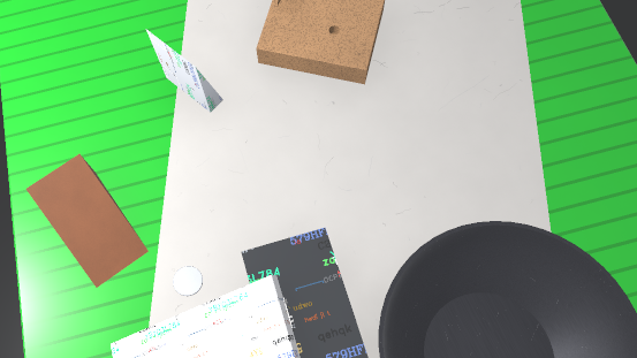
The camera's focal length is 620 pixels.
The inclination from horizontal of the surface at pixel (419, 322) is 49 deg.
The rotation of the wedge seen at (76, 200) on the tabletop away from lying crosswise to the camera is 52 deg.
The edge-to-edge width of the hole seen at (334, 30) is 0.4 inches.
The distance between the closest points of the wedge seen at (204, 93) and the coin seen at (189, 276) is 5.3 inches.
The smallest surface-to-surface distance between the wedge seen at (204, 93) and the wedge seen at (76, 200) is 4.0 inches.
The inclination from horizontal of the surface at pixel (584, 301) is 57 deg.
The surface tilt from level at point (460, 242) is 66 deg.
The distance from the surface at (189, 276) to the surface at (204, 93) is 5.7 inches.
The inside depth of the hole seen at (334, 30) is 0.4 inches.
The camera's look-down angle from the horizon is 68 deg.
